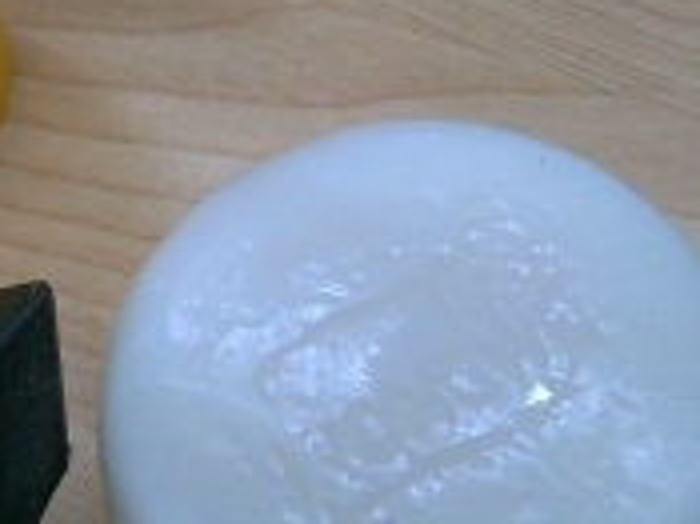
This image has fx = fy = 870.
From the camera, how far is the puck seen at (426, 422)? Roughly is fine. Approx. 0.08 m.
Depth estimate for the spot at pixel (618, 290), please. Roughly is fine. Approx. 0.09 m.
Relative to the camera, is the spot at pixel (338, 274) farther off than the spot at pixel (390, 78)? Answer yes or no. No.
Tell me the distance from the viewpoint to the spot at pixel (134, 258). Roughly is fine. Approx. 0.13 m.
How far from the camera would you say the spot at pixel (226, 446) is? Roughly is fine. Approx. 0.08 m.
